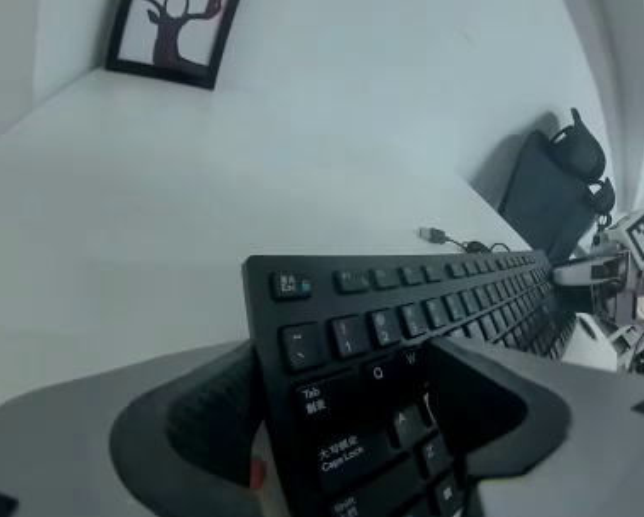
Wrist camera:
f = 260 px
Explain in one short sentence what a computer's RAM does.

RAM temporarily holds the data and programs that a computer is currently using.

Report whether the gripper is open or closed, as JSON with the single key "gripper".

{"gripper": "open"}

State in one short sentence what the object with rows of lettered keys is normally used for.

It is normally used for typing text and commands into a computer.

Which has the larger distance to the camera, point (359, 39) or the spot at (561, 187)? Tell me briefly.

The spot at (561, 187).

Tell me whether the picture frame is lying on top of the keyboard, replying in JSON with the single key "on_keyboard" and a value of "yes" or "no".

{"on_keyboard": "no"}

